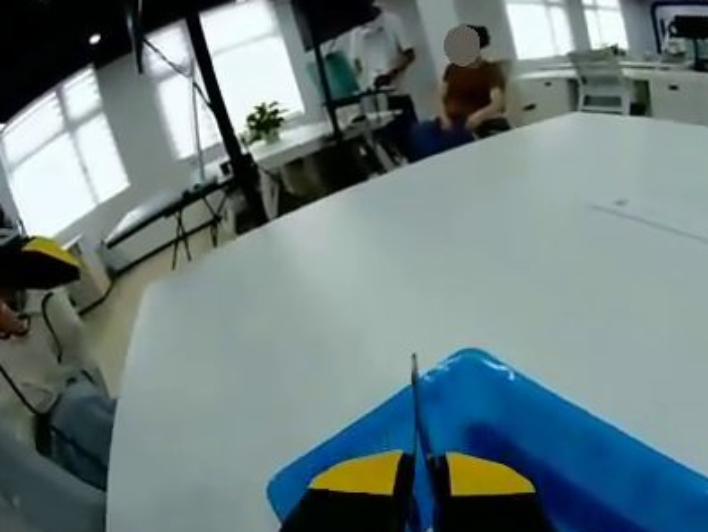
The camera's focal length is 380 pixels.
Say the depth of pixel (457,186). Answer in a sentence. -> Pixel (457,186) lies at roughly 56.9 centimetres from the camera.
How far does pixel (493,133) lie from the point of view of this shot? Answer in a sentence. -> Looking through the camera, pixel (493,133) is about 188.3 centimetres away.
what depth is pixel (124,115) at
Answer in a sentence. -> The distance between the lens and pixel (124,115) is 334.5 centimetres.
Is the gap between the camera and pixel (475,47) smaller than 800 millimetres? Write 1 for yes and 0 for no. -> 0
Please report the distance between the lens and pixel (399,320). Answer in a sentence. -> Relative to the camera, pixel (399,320) sits at a depth of 30.9 centimetres.
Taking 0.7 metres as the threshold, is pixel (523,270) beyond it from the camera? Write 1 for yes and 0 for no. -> 0
